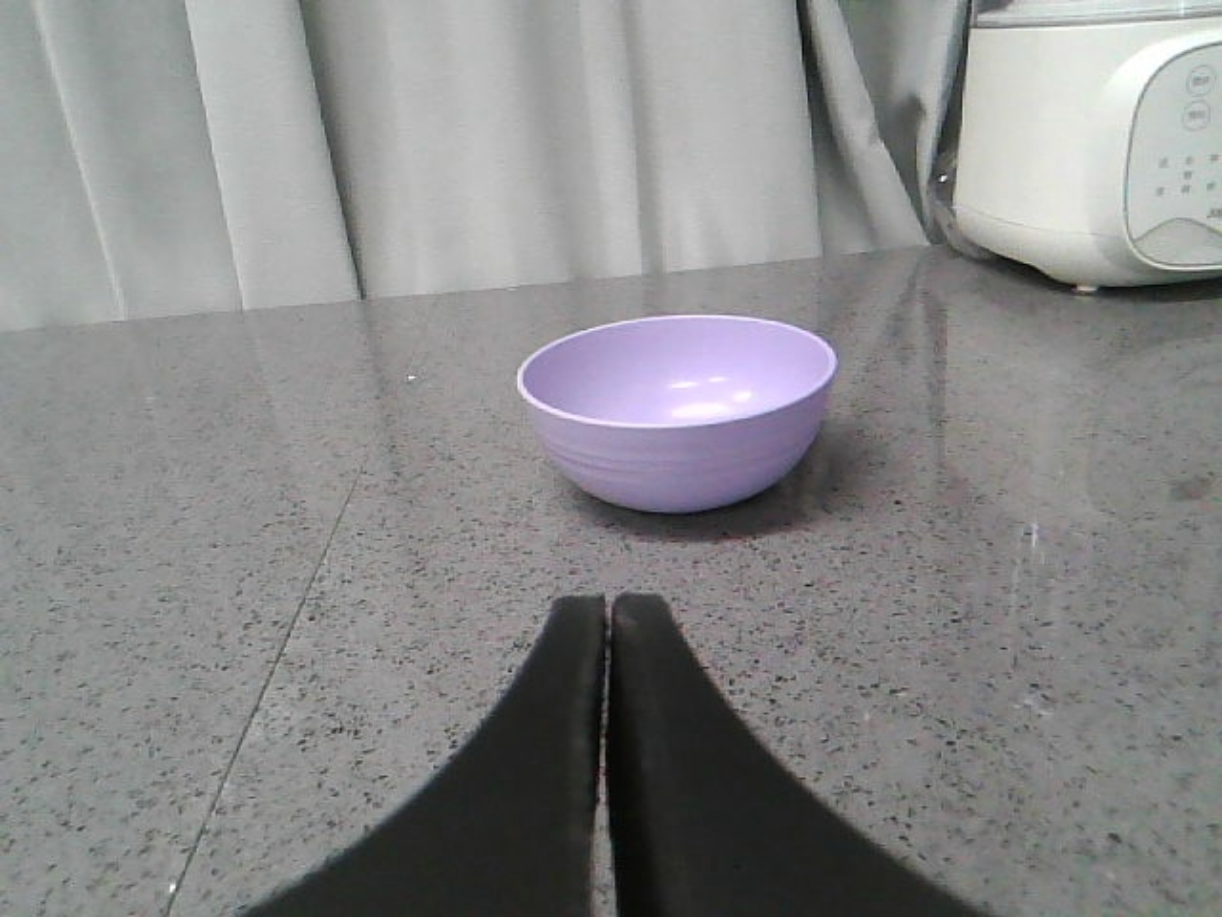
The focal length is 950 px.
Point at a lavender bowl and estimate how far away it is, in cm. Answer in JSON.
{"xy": [678, 407], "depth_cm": 45.3}
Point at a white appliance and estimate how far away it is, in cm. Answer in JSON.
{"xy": [1100, 132], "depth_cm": 56.4}
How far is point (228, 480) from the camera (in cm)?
46.9
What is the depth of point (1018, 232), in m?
0.642
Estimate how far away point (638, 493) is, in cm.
36.6
